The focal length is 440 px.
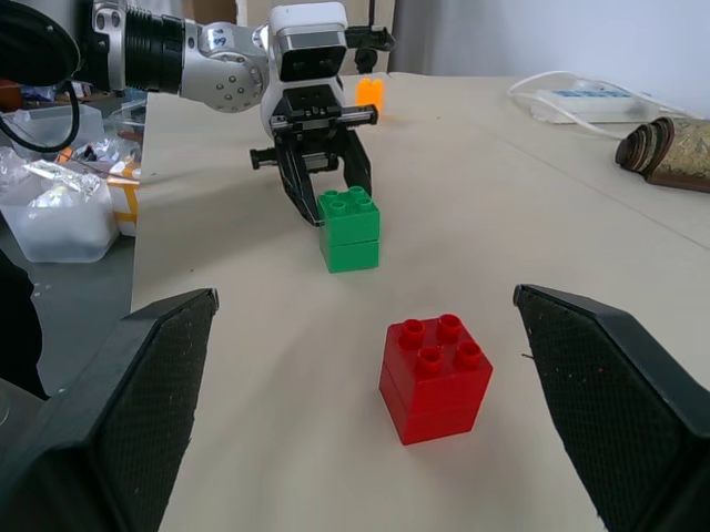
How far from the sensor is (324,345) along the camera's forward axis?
22.7cm

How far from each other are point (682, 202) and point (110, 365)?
1.584 ft

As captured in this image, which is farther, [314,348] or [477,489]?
[314,348]

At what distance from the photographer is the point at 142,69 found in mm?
327

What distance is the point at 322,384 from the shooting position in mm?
205

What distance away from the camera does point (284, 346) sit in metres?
0.225

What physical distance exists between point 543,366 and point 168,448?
0.074 m

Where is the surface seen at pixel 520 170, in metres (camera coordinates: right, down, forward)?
(0.179, -0.098, 0.450)

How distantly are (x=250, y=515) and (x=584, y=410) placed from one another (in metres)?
0.125

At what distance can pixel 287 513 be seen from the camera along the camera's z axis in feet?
0.505

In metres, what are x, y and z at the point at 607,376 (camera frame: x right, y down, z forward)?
(0.042, 0.018, 0.070)

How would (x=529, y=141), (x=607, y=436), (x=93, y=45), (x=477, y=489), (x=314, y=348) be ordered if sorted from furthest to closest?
(x=529, y=141)
(x=93, y=45)
(x=314, y=348)
(x=477, y=489)
(x=607, y=436)

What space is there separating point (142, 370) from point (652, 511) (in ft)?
0.251

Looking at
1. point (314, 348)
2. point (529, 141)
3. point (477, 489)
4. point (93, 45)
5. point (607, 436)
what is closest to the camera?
point (607, 436)

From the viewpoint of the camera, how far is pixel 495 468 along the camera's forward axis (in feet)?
0.559

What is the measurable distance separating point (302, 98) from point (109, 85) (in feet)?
0.494

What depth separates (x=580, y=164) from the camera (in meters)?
0.474

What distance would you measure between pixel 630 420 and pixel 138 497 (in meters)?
0.074

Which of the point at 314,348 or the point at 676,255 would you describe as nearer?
the point at 314,348

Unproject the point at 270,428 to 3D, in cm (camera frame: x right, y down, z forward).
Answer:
(-3.2, 6.9, 18.3)

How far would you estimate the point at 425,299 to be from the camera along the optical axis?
0.864 feet

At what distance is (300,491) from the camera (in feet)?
0.527
